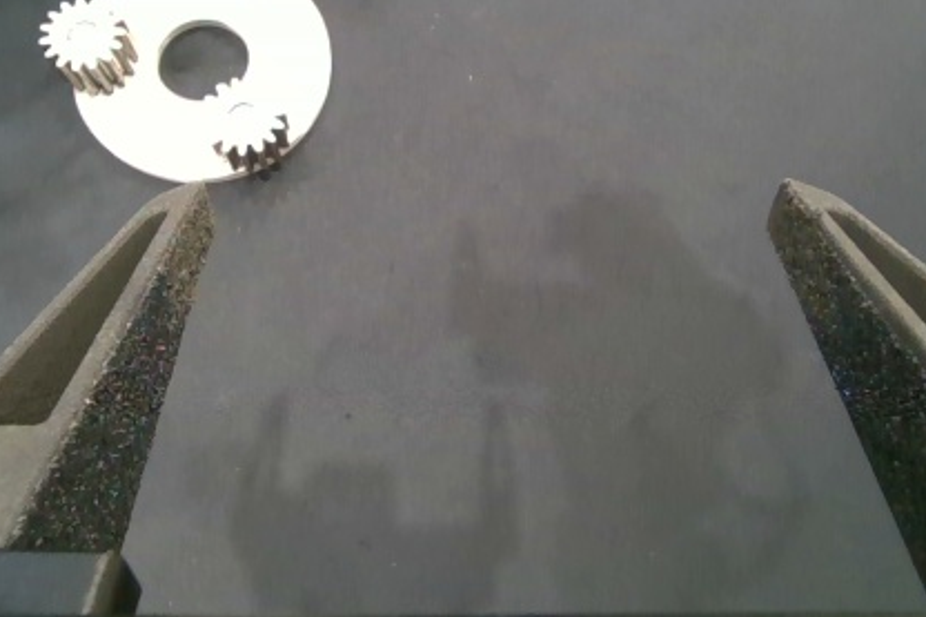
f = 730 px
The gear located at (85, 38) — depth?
14.7 in
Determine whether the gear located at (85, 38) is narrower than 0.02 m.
no
